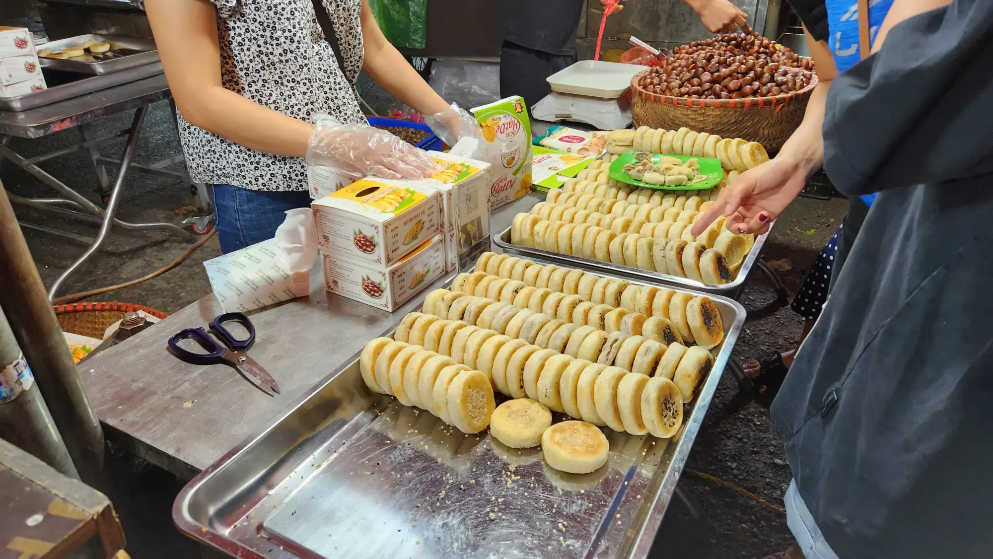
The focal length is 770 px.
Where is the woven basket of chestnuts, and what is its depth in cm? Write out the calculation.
Pixel: (728, 88)
Edge pixels: (632, 92), (815, 84)
Size in pixels = √((815 − 632)² + (92 − 84)²) = 183 px
True size ≈ 39.6 cm
Depth = focal length × true size ÷ size in pixels = 770 × 39.6 ÷ 183 = 166.6 cm
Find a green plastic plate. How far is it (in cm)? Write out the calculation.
Pixel: (705, 170)
Edge pixels: (608, 171), (723, 174)
Size in pixels = √((723 − 608)² + (174 − 171)²) = 115 px
True size ≈ 21.6 cm
Depth = focal length × true size ÷ size in pixels = 770 × 21.6 ÷ 115 = 144.6 cm
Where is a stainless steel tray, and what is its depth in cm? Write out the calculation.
Pixel: (635, 271)
Edge pixels: (494, 243), (746, 275)
Size in pixels = √((746 − 494)² + (275 − 243)²) = 254 px
True size ≈ 40.6 cm
Depth = focal length × true size ÷ size in pixels = 770 × 40.6 ÷ 254 = 123.1 cm
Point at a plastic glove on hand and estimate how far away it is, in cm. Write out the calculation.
Pixel: (365, 151)
Edge pixels: (311, 137), (437, 168)
Size in pixels = √((437 − 311)² + (168 − 137)²) = 130 px
True size ≈ 19.8 cm
Depth = focal length × true size ÷ size in pixels = 770 × 19.8 ÷ 130 = 117.3 cm
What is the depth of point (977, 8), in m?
0.609
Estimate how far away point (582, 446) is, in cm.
92.4
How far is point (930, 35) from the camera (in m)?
0.640
